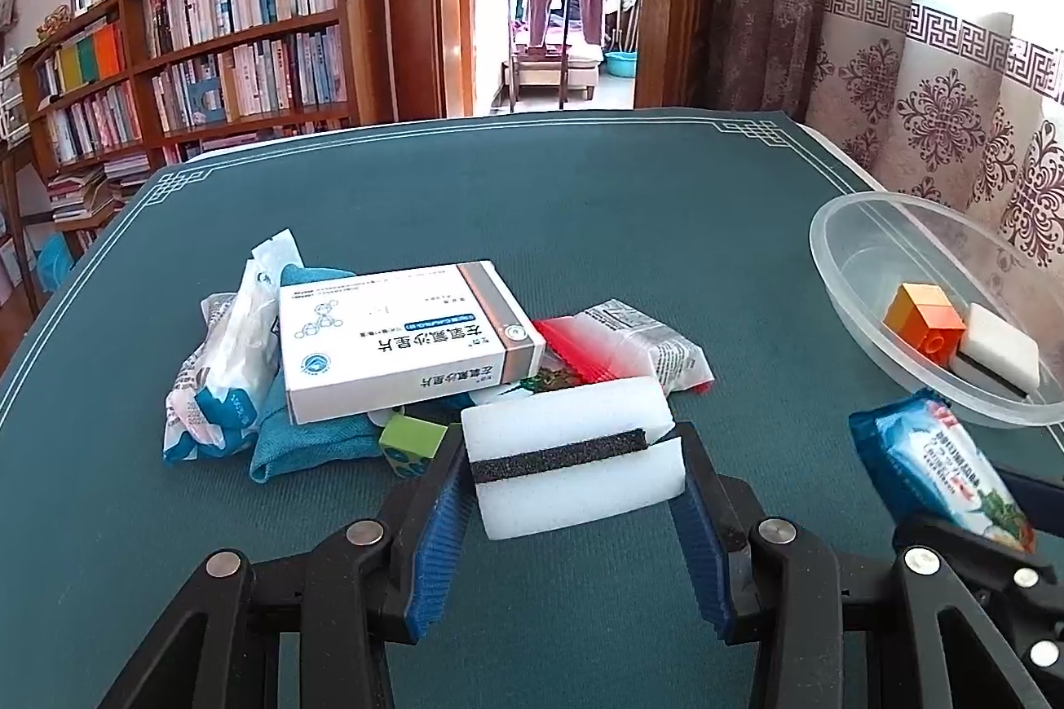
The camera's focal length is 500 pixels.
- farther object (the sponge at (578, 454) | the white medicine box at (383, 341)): the white medicine box
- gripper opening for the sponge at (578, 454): 28 mm
